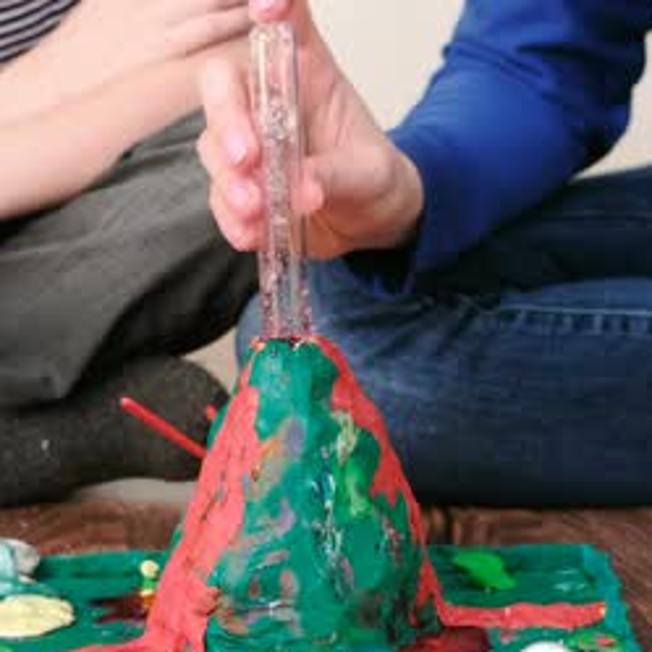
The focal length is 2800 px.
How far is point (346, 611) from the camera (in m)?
1.05
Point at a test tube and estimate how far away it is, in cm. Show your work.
Pixel: (281, 181)
Opposite edges: (273, 24), (286, 336)
Size in pixels = √((286 − 273)² + (336 − 24)²) = 312 px
Physical size ≈ 12.2 cm
Distance = focal length × physical size ÷ size in pixels = 2800 × 12.2 ÷ 312 = 109.5 cm
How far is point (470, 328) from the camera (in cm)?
137.7
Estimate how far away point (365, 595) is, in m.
1.06
